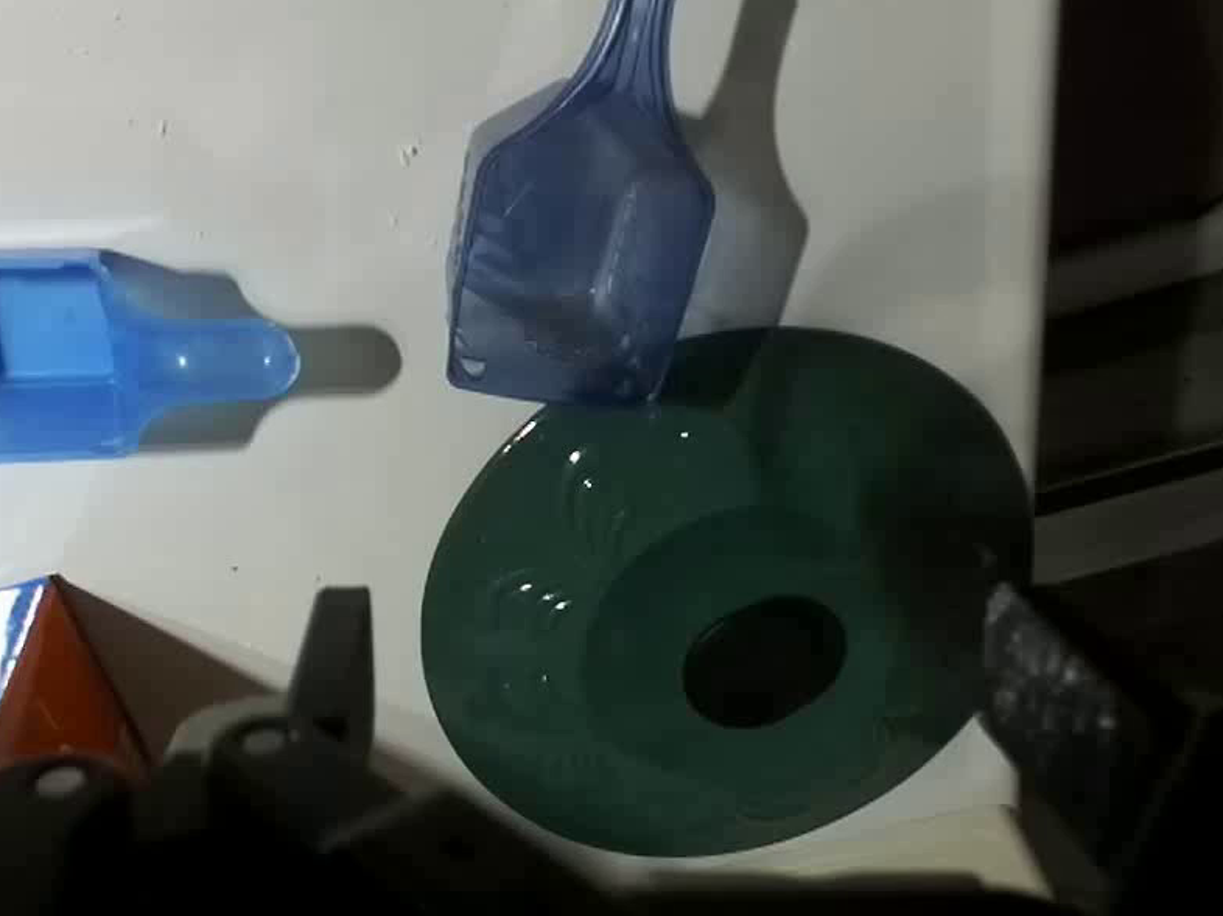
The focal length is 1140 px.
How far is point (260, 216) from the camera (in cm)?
36.7
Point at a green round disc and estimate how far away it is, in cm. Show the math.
Location: (721, 555)
Edges: (446, 731), (1013, 457)
Span in pixels = √((1013 - 446)² + (731 - 457)²) = 630 px
Real span ≈ 24.5 cm
Distance from the camera = focal length × real span / span in pixels = 1140 × 24.5 / 630 = 44.3 cm
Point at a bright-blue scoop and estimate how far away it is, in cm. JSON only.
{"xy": [16, 366], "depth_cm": 38.2}
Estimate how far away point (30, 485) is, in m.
0.402
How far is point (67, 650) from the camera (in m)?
0.410
